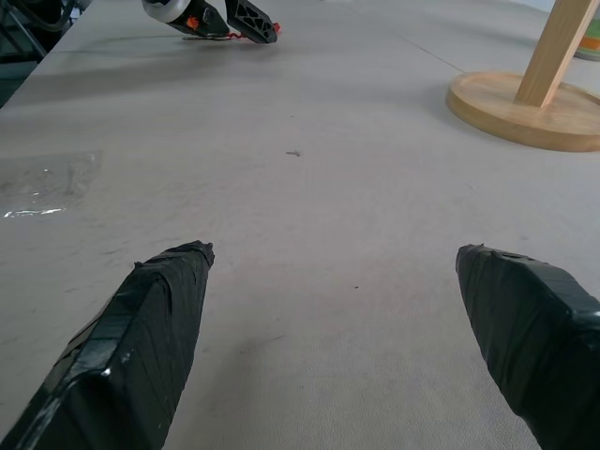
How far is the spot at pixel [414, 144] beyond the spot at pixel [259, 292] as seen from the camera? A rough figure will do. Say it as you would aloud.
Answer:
four inches
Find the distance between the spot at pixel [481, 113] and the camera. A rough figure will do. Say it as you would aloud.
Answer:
eleven inches
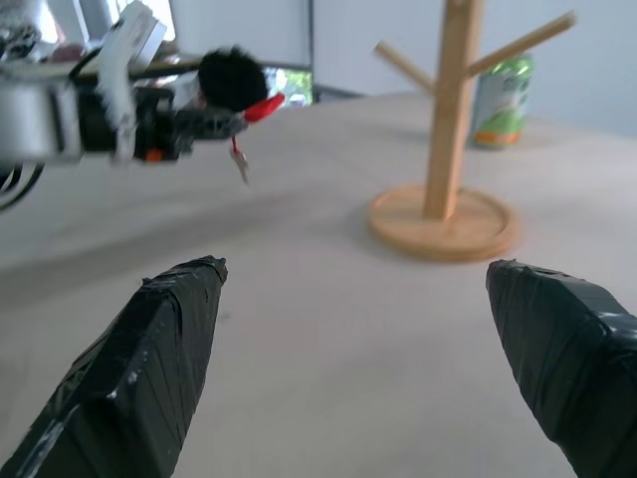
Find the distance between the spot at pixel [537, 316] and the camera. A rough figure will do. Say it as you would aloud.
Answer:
three inches
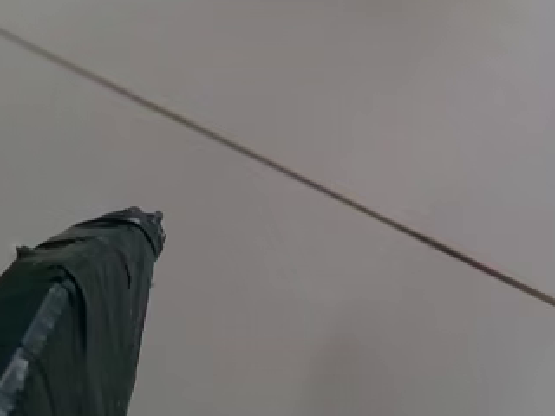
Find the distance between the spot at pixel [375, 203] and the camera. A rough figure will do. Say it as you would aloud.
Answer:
eight inches
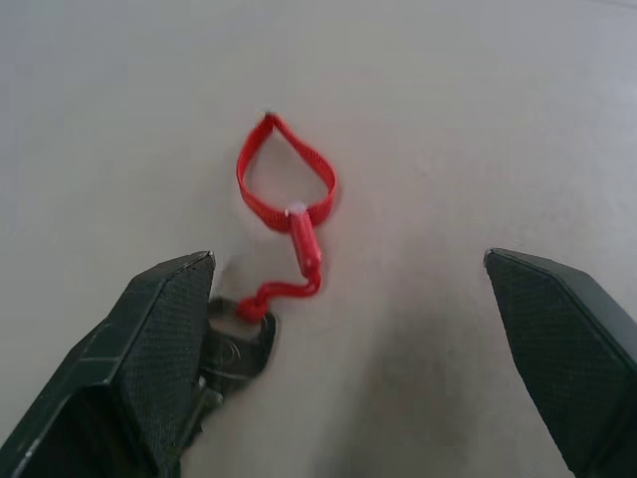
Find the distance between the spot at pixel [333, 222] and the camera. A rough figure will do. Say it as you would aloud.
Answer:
five inches
